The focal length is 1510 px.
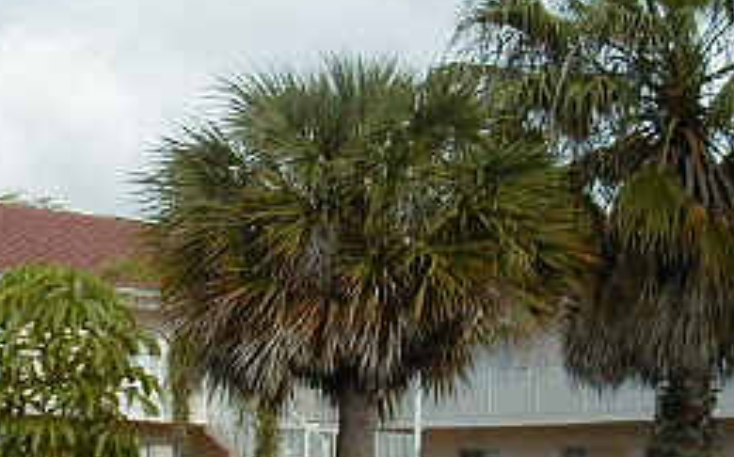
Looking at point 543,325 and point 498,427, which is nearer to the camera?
point 543,325

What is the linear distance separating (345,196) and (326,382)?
171cm

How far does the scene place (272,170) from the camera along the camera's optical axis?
1295cm

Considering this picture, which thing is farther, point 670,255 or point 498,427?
point 498,427

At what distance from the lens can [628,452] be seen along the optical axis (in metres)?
31.0

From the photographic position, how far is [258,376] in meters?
12.7

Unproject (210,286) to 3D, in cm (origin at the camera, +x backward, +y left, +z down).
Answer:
(-1292, 135, 50)

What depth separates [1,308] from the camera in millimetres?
12708

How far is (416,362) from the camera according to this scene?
13.1m

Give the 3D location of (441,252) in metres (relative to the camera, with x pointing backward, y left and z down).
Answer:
(-12.57, -0.62, 0.20)

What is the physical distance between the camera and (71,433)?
41.5 feet

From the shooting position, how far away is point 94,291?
42.5ft

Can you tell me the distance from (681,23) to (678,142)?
112 cm

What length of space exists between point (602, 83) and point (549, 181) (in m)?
1.69

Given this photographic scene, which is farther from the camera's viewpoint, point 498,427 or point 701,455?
point 498,427

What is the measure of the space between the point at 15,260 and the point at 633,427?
1338 centimetres

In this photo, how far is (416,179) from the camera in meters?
12.8

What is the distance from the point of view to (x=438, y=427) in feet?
109

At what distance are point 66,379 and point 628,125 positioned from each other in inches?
234

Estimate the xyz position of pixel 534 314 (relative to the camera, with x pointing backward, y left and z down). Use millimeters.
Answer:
(-13175, -1464, 753)

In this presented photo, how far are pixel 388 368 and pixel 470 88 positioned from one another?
258 cm
